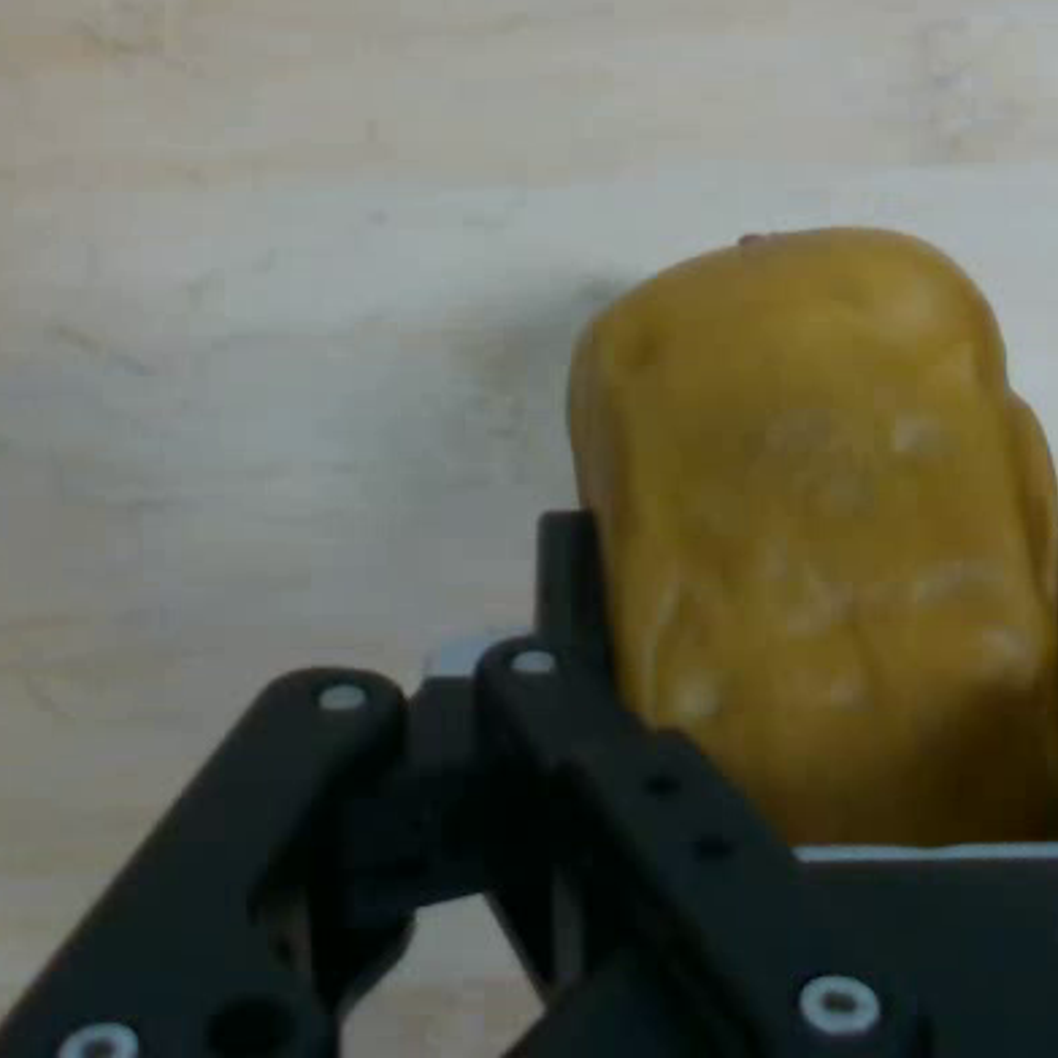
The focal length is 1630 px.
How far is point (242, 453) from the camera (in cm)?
24.0
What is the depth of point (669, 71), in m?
0.25
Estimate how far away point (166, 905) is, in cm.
11.2
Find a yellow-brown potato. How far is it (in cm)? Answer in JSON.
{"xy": [818, 483], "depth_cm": 15.5}
